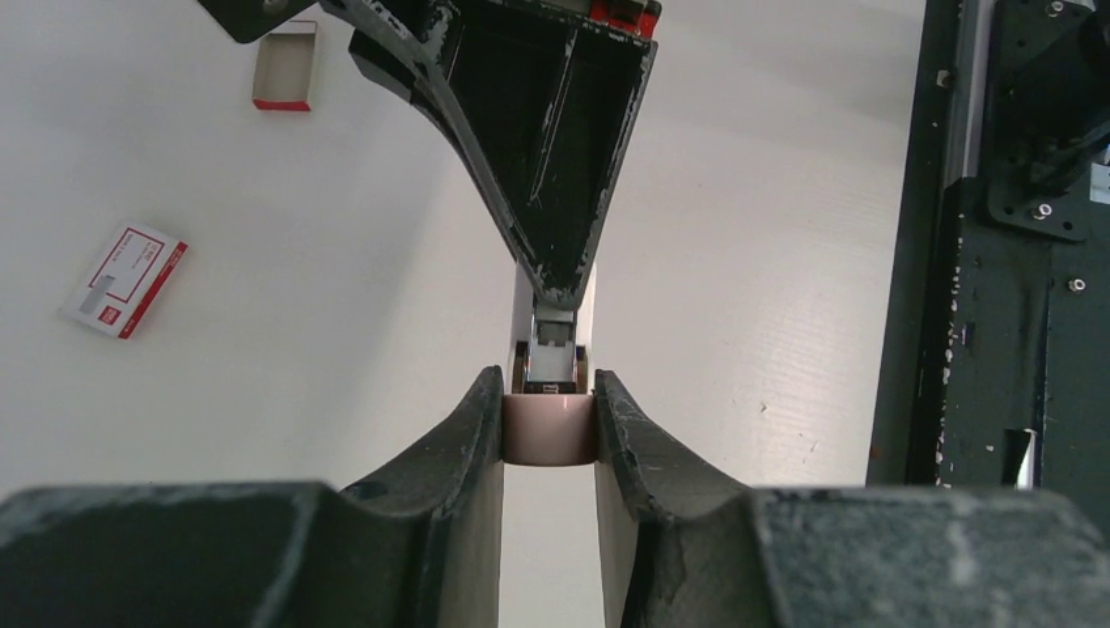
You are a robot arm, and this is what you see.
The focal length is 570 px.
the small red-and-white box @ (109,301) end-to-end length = 7 centimetres
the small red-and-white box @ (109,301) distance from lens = 34 centimetres
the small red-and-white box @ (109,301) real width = 4 centimetres
